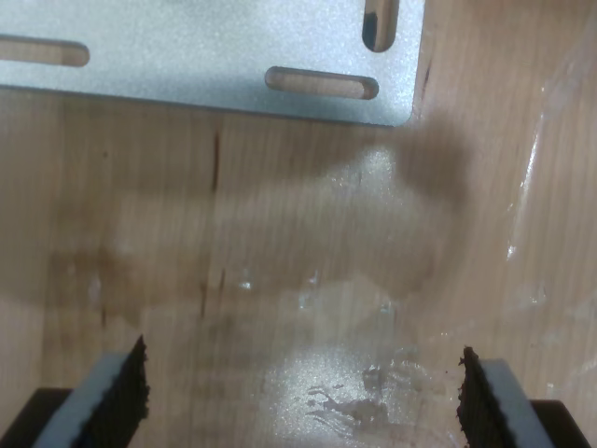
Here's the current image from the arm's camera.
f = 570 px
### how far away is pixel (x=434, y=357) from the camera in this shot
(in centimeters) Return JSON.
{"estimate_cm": 18.2}

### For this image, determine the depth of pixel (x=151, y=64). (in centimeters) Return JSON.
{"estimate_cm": 15.1}

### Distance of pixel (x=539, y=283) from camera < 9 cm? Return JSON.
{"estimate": false}

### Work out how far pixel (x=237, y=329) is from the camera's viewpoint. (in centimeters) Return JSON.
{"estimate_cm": 17.1}

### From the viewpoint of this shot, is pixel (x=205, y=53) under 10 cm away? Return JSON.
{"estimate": false}

